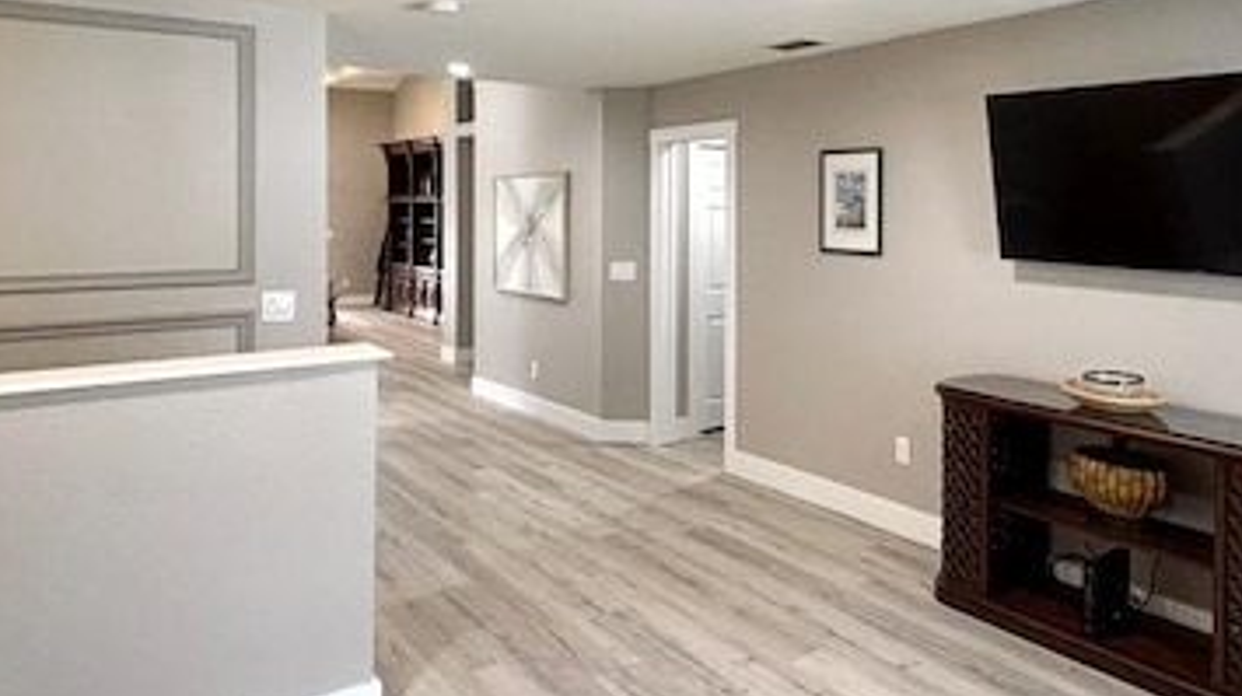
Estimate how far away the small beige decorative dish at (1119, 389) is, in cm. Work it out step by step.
Edge pixels: (1060, 386), (1165, 400)
Real span ≈ 36.4 cm
Span in the image = sqrt((1165 - 1060)^2 + (400 - 386)^2) = 106 px
Focal length ≈ 950 px
Depth = focal length * real span / span in the image = 950 * 36.4 / 106 = 326.2 cm
